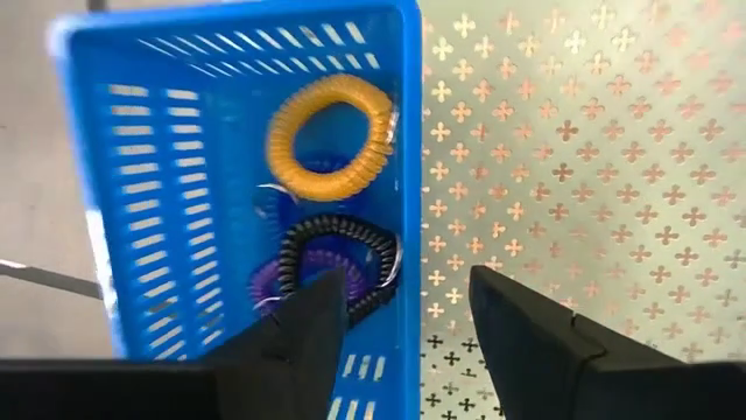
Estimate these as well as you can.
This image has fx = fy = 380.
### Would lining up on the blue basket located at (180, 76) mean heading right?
no

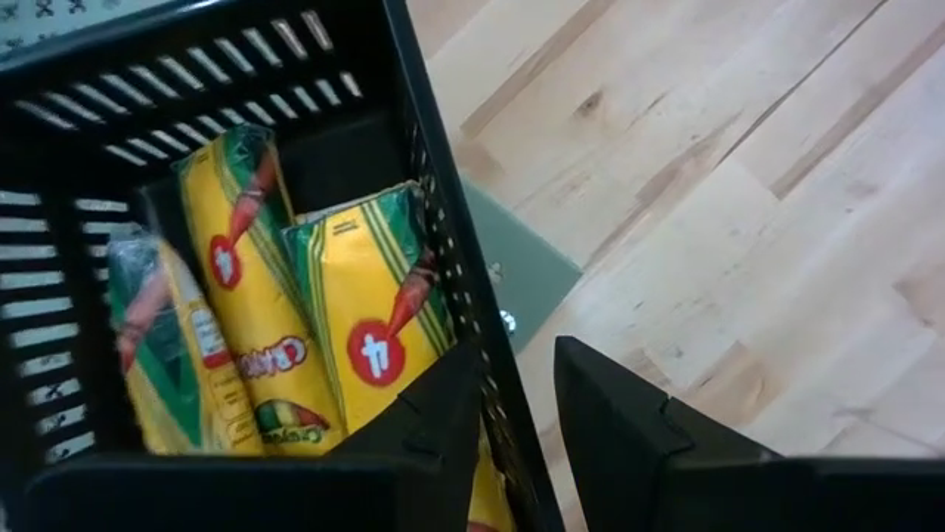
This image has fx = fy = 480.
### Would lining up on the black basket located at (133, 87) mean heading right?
no

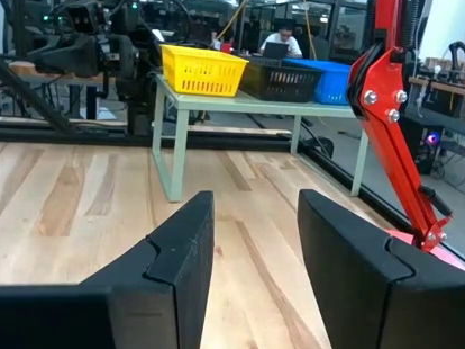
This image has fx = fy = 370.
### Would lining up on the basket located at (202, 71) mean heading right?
no

